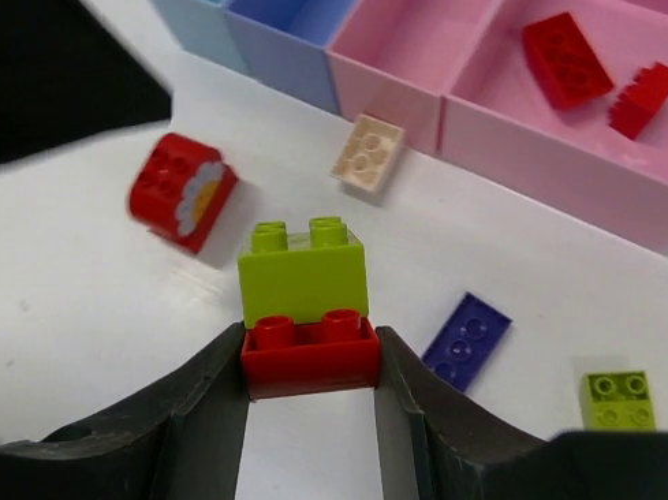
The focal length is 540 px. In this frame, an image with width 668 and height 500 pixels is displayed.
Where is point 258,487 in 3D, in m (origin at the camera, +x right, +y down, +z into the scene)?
(-0.045, 0.141, 0.314)

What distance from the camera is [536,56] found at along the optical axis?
1.138 ft

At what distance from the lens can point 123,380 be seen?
34.6cm

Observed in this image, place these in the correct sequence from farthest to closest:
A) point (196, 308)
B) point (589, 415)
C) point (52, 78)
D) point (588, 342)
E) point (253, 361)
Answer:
1. point (196, 308)
2. point (588, 342)
3. point (589, 415)
4. point (52, 78)
5. point (253, 361)

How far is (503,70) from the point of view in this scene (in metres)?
0.369

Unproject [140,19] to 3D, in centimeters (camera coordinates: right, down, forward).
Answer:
(-15.7, -18.5, 43.6)

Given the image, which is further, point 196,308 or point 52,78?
point 196,308

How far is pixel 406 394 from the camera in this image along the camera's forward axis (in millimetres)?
93

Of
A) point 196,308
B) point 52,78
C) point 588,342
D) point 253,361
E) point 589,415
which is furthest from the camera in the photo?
point 196,308

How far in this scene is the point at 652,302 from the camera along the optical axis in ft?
1.027

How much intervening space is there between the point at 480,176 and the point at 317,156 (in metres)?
0.111

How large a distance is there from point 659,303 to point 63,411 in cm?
37.8

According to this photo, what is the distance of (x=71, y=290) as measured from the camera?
37.1cm

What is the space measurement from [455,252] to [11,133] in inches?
9.98

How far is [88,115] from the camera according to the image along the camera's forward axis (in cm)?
17.2

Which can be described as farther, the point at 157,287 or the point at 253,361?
the point at 157,287

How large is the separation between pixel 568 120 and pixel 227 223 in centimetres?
23.7

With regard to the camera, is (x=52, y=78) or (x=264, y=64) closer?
(x=52, y=78)

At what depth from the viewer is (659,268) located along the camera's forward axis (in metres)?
0.319

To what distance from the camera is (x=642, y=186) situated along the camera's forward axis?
27.2 centimetres

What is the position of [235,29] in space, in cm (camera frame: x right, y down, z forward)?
(-6.3, -14.1, 34.6)

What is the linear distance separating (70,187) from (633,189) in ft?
1.215

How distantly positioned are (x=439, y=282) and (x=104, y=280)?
22.7 cm
